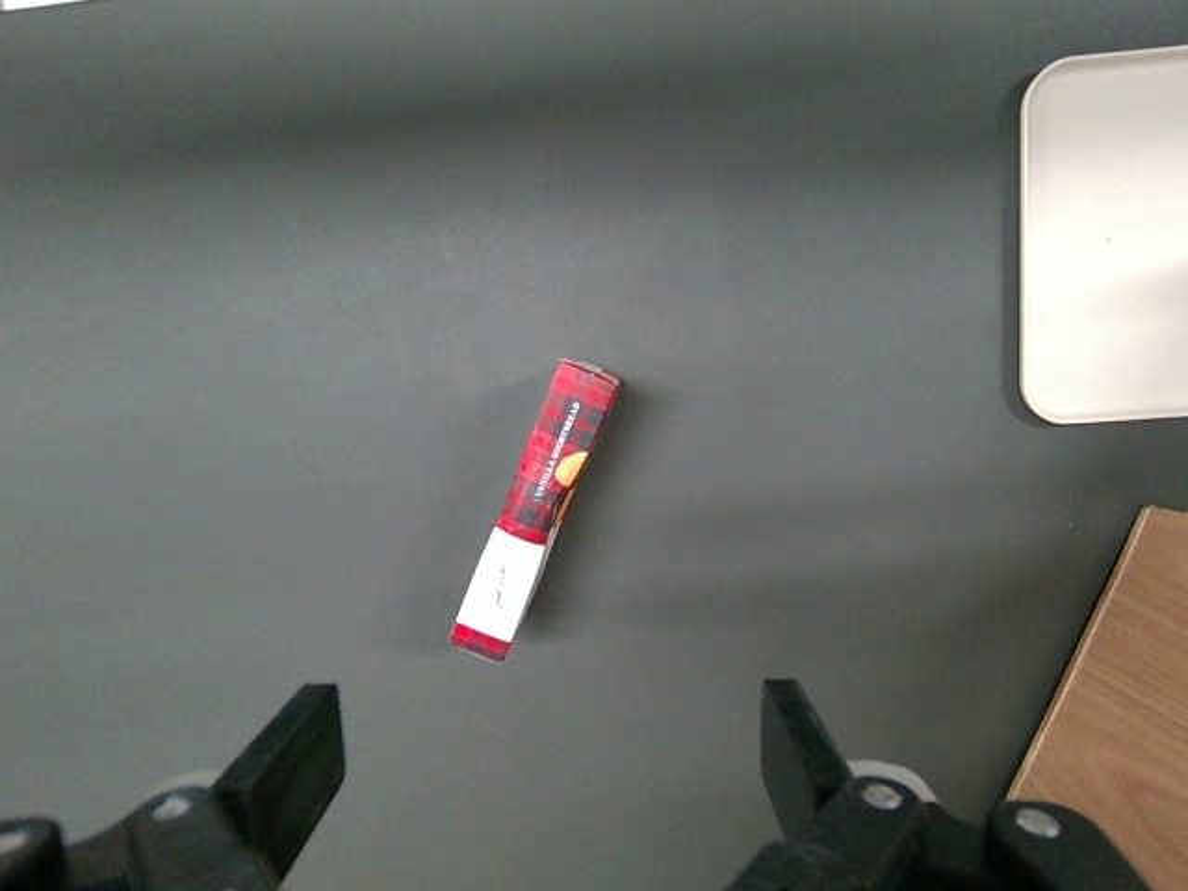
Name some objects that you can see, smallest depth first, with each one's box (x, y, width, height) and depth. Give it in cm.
1. red and white box: [449, 358, 171, 305]; 46.8 cm
2. brown wooden board: [1008, 507, 180, 384]; 50.6 cm
3. white plastic tray: [1021, 46, 167, 377]; 51.0 cm

